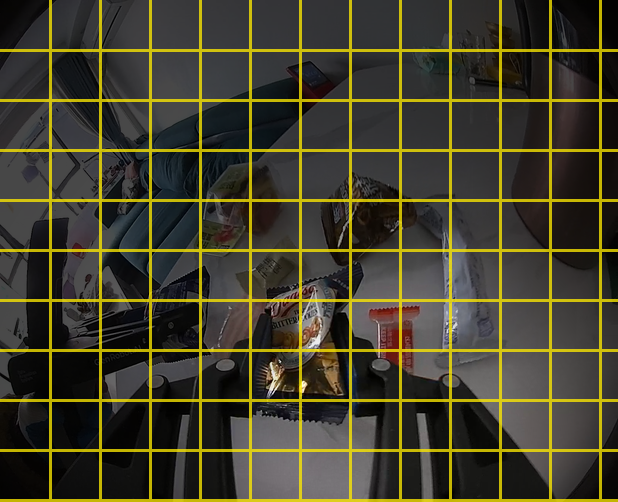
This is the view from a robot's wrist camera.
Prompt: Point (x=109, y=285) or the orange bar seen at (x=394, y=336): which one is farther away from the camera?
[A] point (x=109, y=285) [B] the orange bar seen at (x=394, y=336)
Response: [A]

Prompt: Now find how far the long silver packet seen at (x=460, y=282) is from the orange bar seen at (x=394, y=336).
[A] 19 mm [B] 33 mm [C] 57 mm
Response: [C]

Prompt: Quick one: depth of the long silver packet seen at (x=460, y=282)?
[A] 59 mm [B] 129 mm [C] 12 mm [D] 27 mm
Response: [B]

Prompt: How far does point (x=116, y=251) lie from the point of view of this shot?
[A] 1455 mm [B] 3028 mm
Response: [A]

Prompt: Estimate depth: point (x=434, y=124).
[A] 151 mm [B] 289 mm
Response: [B]

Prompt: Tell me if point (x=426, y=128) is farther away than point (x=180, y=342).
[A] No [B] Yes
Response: [B]

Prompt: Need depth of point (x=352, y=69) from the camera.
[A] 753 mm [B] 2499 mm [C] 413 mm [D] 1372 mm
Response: [A]

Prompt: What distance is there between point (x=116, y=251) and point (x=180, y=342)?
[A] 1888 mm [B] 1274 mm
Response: [A]

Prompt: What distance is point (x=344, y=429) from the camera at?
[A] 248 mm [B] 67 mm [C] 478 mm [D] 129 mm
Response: [D]

